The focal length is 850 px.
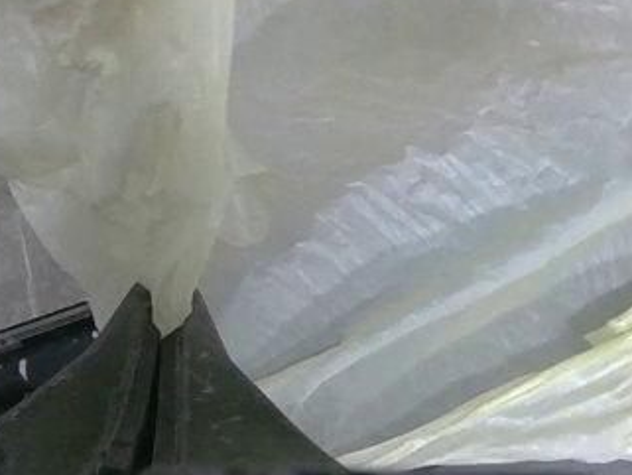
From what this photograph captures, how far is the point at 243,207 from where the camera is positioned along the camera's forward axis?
0.264 meters

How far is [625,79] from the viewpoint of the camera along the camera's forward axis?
29.0 centimetres

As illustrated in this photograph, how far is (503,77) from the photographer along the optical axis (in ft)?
0.933

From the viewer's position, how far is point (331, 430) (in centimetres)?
28.0

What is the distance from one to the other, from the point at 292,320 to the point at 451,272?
0.183 ft

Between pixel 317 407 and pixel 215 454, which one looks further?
pixel 317 407

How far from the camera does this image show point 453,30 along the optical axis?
27.8 cm

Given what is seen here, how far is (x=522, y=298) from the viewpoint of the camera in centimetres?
29.5

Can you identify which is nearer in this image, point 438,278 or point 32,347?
point 32,347

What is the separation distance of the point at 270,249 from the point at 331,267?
0.021 meters

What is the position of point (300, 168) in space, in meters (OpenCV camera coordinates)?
(-0.006, -0.022, 0.267)

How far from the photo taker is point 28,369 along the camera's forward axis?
26.2cm

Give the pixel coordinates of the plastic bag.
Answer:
(121, 20)

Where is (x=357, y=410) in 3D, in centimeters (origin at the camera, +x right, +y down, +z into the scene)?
(1.2, 5.6, 28.2)

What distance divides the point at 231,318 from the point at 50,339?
5.8 cm

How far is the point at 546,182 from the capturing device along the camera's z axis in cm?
29.3

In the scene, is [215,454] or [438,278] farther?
[438,278]

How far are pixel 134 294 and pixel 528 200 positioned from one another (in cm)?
19.0
